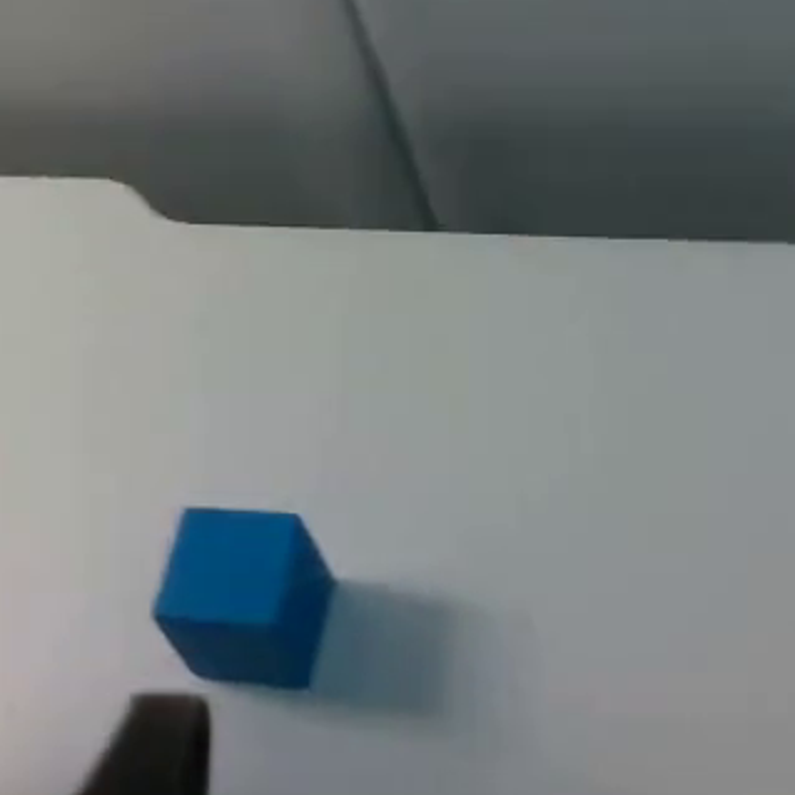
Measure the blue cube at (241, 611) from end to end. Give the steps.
True span ~ 7.2 cm
Opposite edges: (232, 683), (256, 511)
Span in pixels = sqrt((256 - 232)**2 + (683 - 511)**2) = 174 px
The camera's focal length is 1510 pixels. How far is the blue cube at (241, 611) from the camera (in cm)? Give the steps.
Distance from the camera = focal length * true span / span in pixels = 1510 * 7.2 / 174 = 62.5 cm
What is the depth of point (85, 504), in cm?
69.0
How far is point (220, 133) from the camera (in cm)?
83.7
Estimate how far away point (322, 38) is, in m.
0.750
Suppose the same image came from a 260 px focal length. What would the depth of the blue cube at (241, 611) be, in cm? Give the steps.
Distance from the camera = focal length * true span / span in pixels = 260 * 7.2 / 174 = 10.8 cm
